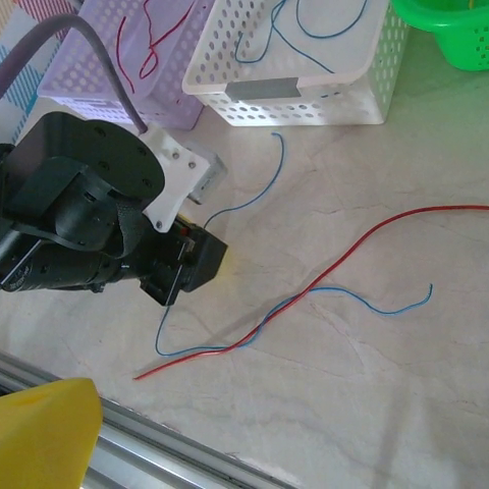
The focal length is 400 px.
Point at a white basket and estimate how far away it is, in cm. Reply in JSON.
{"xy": [281, 91], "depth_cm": 35.5}
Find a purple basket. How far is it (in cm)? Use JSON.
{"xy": [75, 82], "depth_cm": 60.3}
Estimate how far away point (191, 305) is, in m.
0.421
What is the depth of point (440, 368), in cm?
29.8
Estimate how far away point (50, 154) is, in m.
0.199
